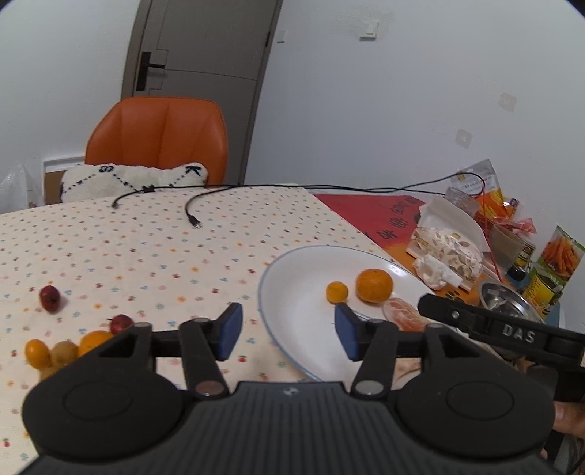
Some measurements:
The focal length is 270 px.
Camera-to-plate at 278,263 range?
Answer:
275 mm
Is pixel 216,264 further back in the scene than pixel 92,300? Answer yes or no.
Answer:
Yes
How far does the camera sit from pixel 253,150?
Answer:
1739 mm
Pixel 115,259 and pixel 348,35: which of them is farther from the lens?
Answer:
Pixel 348,35
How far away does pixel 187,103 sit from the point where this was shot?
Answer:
765 mm
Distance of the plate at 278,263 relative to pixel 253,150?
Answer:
1619 mm
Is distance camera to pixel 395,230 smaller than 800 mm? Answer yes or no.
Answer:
Yes
